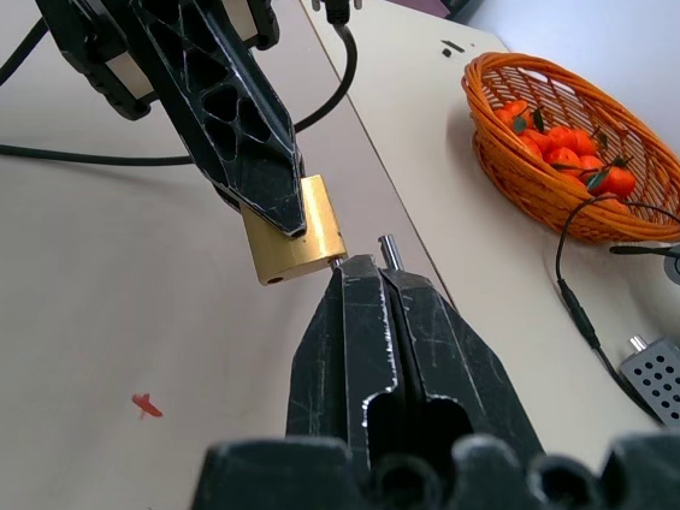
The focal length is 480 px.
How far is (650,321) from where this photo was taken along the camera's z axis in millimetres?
445

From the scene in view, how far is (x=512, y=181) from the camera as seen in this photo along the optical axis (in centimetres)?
44.8

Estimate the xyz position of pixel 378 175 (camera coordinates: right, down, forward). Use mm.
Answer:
(34, -69, 411)

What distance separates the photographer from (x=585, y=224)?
428 millimetres

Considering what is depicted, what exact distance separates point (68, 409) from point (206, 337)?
0.239 ft

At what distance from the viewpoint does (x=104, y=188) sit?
0.291 metres

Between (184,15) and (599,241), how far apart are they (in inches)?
18.02

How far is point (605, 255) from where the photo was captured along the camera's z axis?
1.575ft

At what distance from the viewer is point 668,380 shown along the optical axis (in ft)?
1.181

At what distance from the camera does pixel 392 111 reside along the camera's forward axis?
48.6 centimetres

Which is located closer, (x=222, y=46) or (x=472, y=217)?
(x=222, y=46)

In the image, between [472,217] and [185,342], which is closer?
[185,342]

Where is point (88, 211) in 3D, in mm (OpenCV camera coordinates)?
(-147, -26, 277)

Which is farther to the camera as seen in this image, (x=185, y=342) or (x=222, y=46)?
(x=185, y=342)

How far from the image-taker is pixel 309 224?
4.60 inches

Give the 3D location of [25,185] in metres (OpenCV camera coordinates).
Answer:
(-0.179, -0.039, 0.269)

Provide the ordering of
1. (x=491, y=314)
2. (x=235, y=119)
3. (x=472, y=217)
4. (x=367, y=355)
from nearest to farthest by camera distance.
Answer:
(x=367, y=355) < (x=235, y=119) < (x=491, y=314) < (x=472, y=217)

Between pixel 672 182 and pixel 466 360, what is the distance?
0.570 m

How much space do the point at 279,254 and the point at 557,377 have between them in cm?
30.9

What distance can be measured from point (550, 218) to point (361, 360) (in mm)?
435

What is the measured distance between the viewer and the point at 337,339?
0.070 meters

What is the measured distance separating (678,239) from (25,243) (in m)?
0.499

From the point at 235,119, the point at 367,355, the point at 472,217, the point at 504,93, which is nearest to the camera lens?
the point at 367,355
